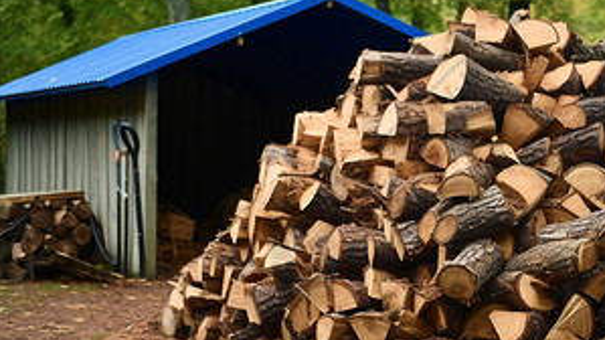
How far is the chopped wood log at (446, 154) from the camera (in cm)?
554.3
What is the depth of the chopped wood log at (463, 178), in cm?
505.3
